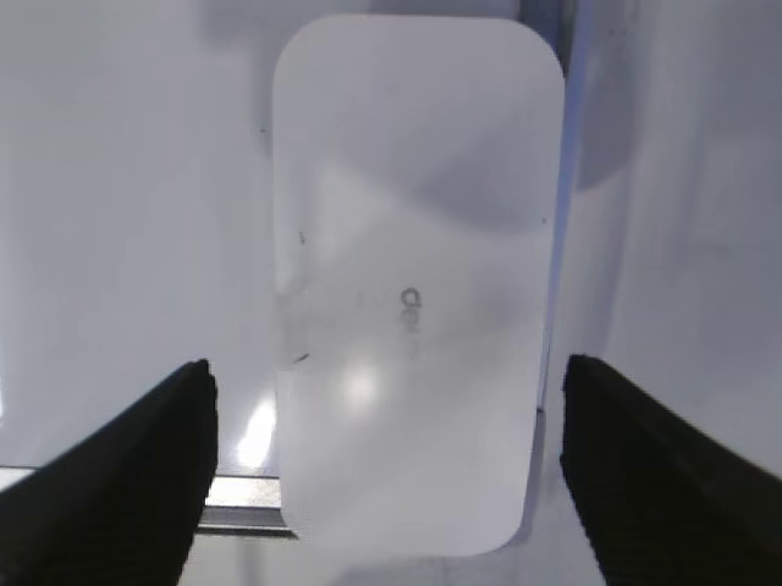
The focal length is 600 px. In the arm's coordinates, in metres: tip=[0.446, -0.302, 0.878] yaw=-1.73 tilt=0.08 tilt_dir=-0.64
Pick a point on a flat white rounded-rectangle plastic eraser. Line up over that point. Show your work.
Flat white rounded-rectangle plastic eraser: at (416, 281)
Spot straight below the gripper: (384, 359)
Error right in the image ≈ 0.006 m
Error up in the image ≈ 0.017 m
Image right, in the arm's axes = (cos(yaw), sin(yaw)) = (cos(-1.73), sin(-1.73)) = (-0.159, -0.987)
Image up, in the arm's axes = (-sin(yaw), cos(yaw)) = (0.987, -0.159)
Move = error right · image right + error up · image up = 0.006 · (-0.159, -0.987) + 0.017 · (0.987, -0.159) = (0.016, -0.009) m
Goal = tip + move = (0.446, -0.302) + (0.016, -0.009) = (0.462, -0.311) m
Distance to move = √(0.016² + (-0.009)²) = 0.018 m
Lined up to begin with (within 0.02 m)? 0.018 < 0.02, so yes
